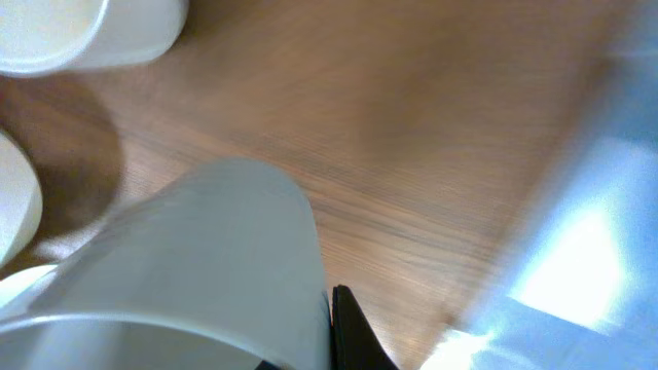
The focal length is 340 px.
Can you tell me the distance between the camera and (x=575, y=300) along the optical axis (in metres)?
0.240

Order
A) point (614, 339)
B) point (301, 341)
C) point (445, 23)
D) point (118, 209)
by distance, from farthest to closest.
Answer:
point (614, 339) → point (118, 209) → point (445, 23) → point (301, 341)

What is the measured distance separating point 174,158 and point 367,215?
13.0 cm

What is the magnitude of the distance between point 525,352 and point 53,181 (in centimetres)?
35.6

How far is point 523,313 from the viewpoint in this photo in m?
0.244

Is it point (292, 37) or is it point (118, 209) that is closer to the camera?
point (292, 37)

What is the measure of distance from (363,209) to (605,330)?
20.8 cm

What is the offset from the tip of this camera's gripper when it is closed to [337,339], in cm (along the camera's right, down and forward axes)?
(0.2, -0.4, -3.0)

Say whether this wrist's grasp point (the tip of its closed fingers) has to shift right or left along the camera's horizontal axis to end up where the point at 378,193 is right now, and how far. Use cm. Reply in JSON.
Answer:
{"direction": "right", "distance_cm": 3.3}

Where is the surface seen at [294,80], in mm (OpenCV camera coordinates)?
(-21, -63, 201)

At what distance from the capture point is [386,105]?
0.672 feet

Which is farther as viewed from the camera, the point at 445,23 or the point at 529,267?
the point at 529,267

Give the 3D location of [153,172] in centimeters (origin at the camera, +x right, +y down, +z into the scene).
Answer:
(-11.4, -0.9, 21.4)

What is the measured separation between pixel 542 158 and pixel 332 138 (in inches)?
5.36

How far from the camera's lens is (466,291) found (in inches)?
9.39

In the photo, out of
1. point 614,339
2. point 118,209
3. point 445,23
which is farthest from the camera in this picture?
point 614,339

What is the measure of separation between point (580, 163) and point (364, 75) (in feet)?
0.498

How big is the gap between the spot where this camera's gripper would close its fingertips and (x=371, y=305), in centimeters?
15.8

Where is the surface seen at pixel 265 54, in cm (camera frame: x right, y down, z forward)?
(-3.8, -7.8, 19.7)

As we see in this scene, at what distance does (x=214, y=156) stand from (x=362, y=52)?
112 millimetres

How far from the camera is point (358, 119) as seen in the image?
0.207 metres

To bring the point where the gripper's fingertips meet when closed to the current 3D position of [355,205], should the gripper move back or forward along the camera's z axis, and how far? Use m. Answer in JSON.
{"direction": "forward", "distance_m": 0.126}

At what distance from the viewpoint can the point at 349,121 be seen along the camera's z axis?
0.679ft

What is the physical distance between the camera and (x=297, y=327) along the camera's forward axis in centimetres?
6.9

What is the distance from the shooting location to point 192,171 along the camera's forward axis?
0.213 meters

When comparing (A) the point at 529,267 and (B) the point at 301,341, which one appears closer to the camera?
(B) the point at 301,341

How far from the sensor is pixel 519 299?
24.0cm
